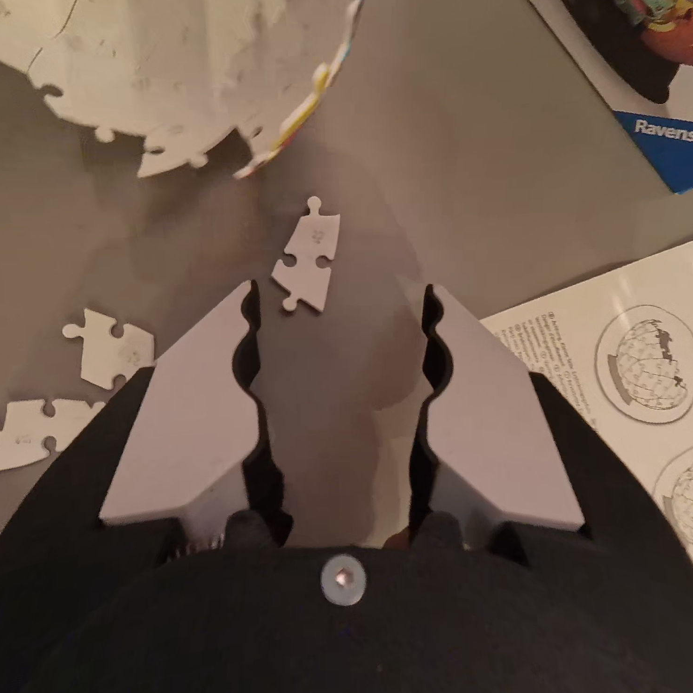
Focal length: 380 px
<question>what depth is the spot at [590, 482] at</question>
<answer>approximately 2.7 in</answer>
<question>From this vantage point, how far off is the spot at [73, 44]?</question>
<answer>approximately 4.7 in</answer>
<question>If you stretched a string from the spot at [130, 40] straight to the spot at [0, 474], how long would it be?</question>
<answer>approximately 6.7 in</answer>
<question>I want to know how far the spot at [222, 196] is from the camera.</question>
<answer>approximately 6.0 in</answer>
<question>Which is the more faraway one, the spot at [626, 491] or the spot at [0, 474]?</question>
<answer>the spot at [0, 474]</answer>
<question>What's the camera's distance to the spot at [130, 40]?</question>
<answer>approximately 5.0 in</answer>
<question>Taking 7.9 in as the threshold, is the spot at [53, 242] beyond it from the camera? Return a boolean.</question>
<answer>false</answer>
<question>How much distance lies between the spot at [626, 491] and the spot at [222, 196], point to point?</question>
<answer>approximately 6.2 in</answer>
